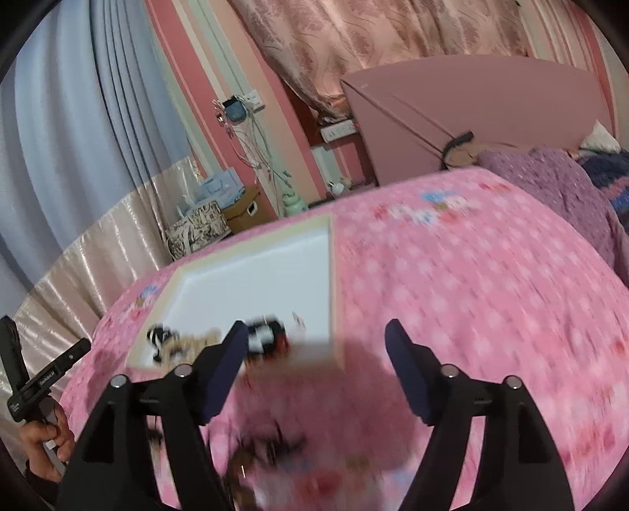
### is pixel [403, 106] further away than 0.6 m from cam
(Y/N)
Y.

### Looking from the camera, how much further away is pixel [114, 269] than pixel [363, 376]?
About 0.40 m.

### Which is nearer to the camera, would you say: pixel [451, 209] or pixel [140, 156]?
Pixel [451, 209].

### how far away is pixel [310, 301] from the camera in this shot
About 0.28 m.

